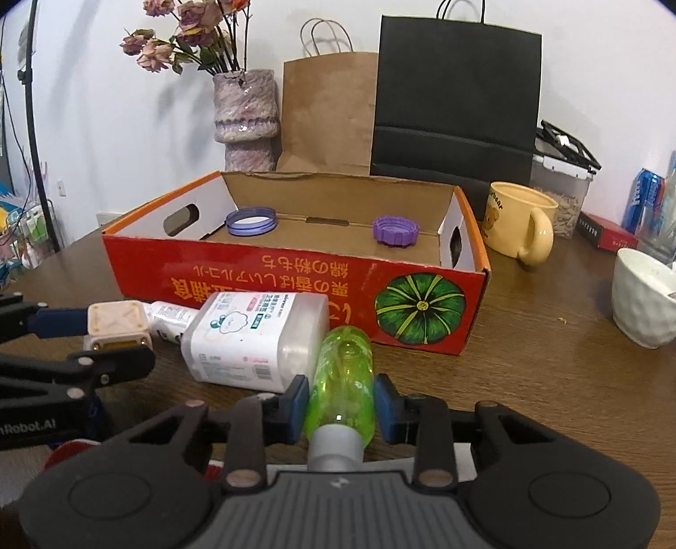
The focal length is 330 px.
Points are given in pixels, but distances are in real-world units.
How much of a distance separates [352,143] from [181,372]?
1.524ft

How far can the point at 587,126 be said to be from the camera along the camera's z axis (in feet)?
1.370

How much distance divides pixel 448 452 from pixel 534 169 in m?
0.489

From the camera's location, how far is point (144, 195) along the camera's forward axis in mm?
927

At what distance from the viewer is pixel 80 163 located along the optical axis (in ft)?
3.283

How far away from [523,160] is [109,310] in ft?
1.693

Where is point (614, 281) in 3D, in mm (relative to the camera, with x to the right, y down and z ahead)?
(285, -2, 250)

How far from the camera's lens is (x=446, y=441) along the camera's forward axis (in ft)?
0.216

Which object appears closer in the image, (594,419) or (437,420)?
(437,420)

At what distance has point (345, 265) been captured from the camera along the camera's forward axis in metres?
0.202

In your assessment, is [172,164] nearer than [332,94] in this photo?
No

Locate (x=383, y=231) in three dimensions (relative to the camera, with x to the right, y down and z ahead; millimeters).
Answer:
(50, -48, 362)

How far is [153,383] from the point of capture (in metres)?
0.190

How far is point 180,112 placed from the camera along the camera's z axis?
0.731 metres

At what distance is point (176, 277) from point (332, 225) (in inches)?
9.03

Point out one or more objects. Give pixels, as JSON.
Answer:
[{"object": "smooth transparent green bottle", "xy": [342, 378]}]

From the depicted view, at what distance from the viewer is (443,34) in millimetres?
373

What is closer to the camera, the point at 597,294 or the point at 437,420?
the point at 437,420
